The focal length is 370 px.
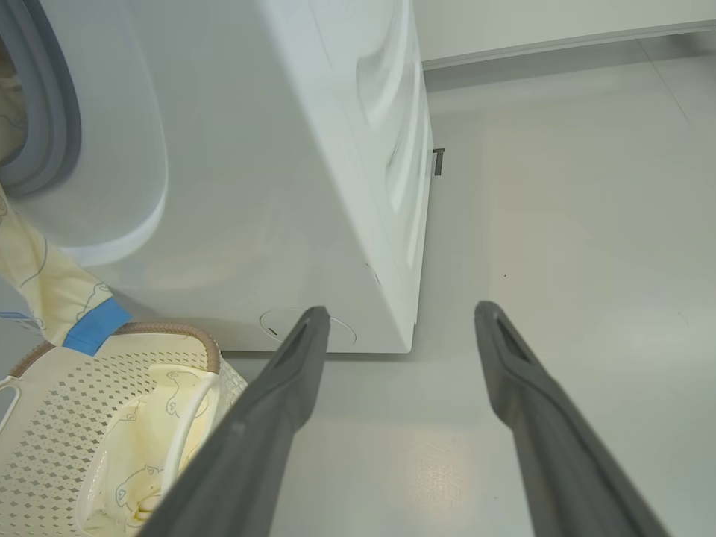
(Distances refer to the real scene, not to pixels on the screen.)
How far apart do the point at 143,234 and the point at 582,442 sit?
347mm

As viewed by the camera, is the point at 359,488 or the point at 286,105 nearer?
the point at 286,105

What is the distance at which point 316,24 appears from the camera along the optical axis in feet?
0.669

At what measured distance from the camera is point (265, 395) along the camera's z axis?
7.5cm

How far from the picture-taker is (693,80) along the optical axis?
56.5 centimetres

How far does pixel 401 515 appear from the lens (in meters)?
0.345

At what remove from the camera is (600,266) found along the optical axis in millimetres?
430

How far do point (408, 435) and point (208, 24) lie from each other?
381 millimetres

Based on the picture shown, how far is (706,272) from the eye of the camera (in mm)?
378

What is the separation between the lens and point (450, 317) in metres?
0.455

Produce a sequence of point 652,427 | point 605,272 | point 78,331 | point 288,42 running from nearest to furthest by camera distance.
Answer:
point 288,42, point 652,427, point 78,331, point 605,272

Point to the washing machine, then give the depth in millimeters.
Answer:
(262, 186), 244 millimeters

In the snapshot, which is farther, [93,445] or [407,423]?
[93,445]

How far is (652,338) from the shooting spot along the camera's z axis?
358mm

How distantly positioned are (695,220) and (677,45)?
0.479 meters

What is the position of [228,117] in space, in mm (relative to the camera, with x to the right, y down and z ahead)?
(-70, -83, 206)

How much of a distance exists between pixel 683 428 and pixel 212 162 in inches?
17.97

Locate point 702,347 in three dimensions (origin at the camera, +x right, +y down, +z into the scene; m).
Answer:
(0.363, 0.084, 0.336)
